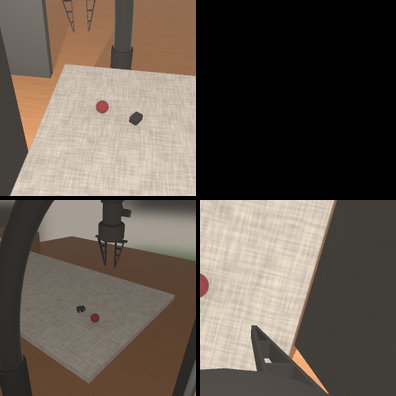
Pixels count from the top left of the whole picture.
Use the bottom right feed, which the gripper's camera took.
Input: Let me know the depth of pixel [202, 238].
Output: 40.0 centimeters.
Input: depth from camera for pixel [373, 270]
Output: 80.1 centimeters.
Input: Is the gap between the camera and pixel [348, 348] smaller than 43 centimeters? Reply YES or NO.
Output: NO.
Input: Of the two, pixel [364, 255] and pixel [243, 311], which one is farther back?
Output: Pixel [364, 255].
